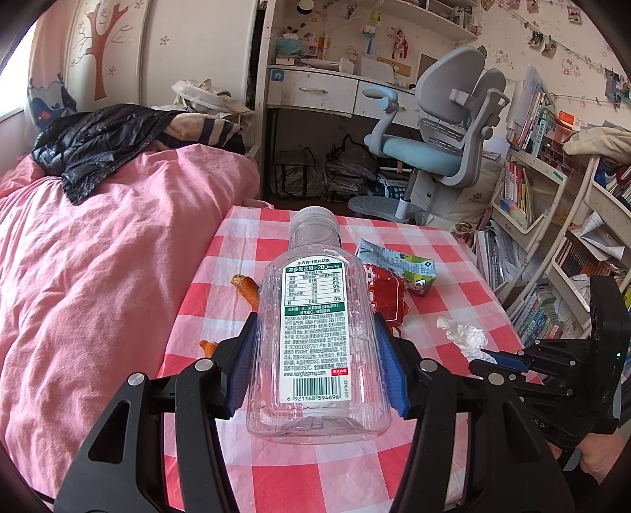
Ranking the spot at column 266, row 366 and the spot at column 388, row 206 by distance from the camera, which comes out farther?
Of the spot at column 266, row 366 and the spot at column 388, row 206, the more distant from the viewpoint is the spot at column 388, row 206.
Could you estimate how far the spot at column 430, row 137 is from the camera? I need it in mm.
The estimated depth of the spot at column 430, row 137 from the camera is 692 millimetres.
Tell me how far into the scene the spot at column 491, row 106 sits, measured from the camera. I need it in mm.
The range from the camera to the spot at column 491, row 106 is 495 millimetres.
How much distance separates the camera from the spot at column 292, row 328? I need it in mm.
The spot at column 292, row 328 appears at a camera distance of 100 millimetres.
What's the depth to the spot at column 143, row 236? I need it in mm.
The spot at column 143, row 236 appears at a camera distance of 285 millimetres.
